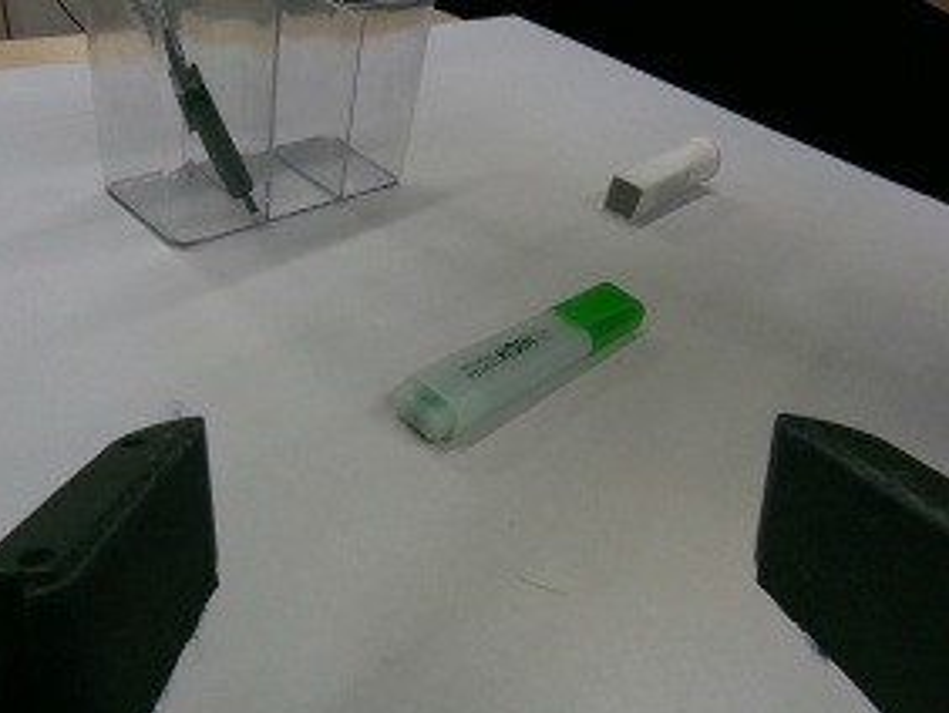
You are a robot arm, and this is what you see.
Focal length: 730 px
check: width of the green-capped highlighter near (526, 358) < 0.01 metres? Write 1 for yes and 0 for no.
0
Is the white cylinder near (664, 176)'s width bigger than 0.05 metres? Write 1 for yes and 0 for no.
0
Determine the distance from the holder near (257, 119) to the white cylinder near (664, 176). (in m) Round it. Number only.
0.21
